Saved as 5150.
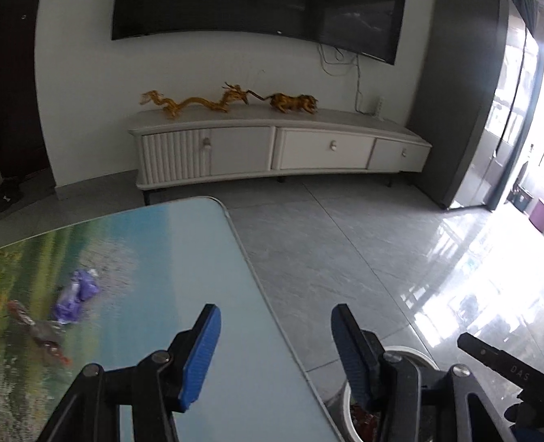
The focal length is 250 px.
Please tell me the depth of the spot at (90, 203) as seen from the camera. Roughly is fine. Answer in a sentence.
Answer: In camera coordinates, the spot at (90, 203) has a depth of 109 cm.
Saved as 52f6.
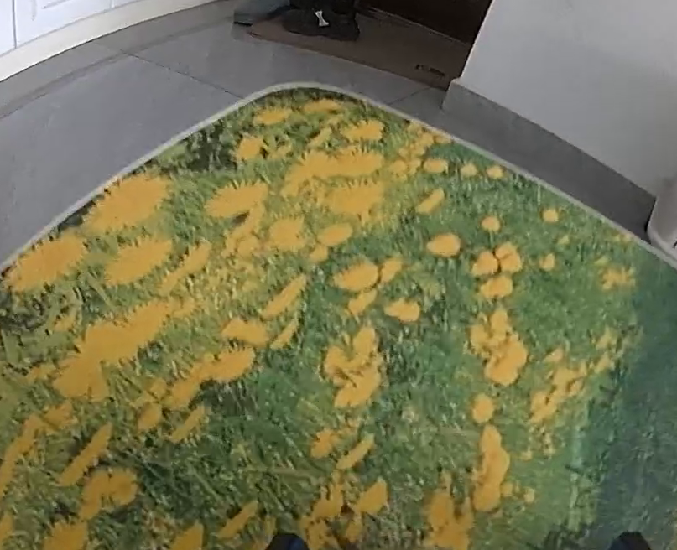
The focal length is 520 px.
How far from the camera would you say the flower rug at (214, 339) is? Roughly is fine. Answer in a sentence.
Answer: In camera coordinates, the flower rug at (214, 339) has a depth of 17 cm.
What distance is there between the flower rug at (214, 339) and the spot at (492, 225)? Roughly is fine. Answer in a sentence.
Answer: The Euclidean distance from the flower rug at (214, 339) to the spot at (492, 225) measures 14 cm.
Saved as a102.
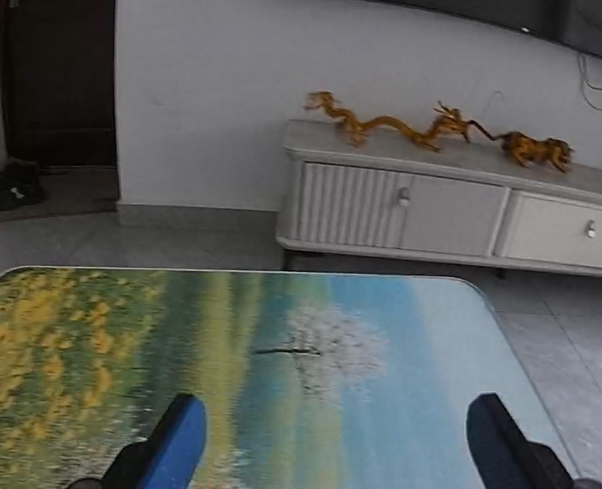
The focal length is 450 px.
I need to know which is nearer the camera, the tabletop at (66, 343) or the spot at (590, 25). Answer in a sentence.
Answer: Comparing the tabletop at (66, 343) and the spot at (590, 25), the smaller distance from the camera belongs to the tabletop at (66, 343).
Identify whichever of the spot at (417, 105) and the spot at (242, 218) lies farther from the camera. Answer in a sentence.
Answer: Between the spot at (417, 105) and the spot at (242, 218), the more distant from the lens is the spot at (242, 218).
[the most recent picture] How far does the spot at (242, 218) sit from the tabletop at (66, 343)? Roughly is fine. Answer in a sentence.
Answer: distance from the tabletop at (66, 343) to the spot at (242, 218) is roughly 118 cm
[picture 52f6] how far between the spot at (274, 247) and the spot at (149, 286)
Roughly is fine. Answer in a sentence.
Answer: The 3D distance between the spot at (274, 247) and the spot at (149, 286) comes to 5 cm.
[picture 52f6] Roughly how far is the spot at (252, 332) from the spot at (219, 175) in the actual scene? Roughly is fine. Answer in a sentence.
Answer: The 3D distance between the spot at (252, 332) and the spot at (219, 175) comes to 9 cm.
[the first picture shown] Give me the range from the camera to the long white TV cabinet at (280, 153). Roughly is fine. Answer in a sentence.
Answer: From the lens, the long white TV cabinet at (280, 153) is about 117 cm away.
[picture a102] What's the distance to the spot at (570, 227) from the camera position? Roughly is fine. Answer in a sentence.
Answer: Along the camera's viewing axis, the spot at (570, 227) is 122 cm out.
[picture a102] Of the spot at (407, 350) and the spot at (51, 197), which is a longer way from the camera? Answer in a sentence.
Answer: Looking at the spot at (407, 350) and the spot at (51, 197), the one further back is the spot at (51, 197).
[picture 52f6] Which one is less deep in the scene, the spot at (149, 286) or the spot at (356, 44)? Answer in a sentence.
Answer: Looking at the spot at (149, 286) and the spot at (356, 44), what sits nearer the lens is the spot at (149, 286).
